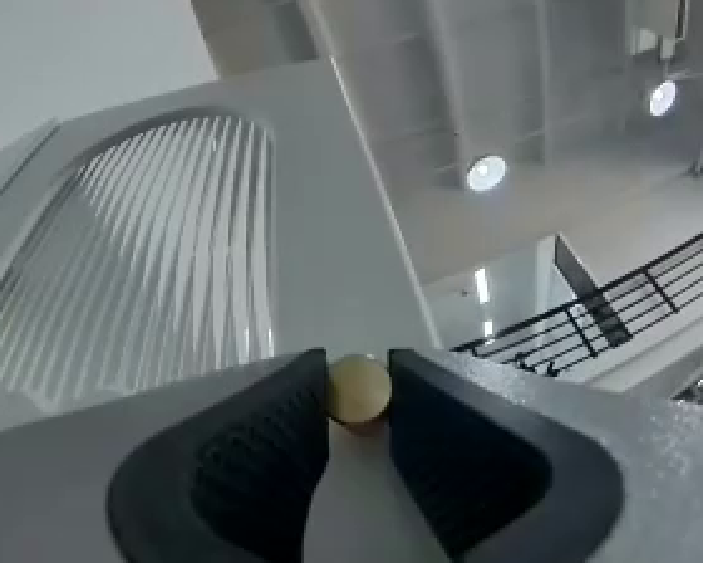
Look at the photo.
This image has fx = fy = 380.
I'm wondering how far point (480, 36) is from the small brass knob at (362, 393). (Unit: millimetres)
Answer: 5040 millimetres.
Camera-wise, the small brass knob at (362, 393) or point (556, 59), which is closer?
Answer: The small brass knob at (362, 393).
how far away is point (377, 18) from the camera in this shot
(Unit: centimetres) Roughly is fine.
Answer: 362 centimetres.
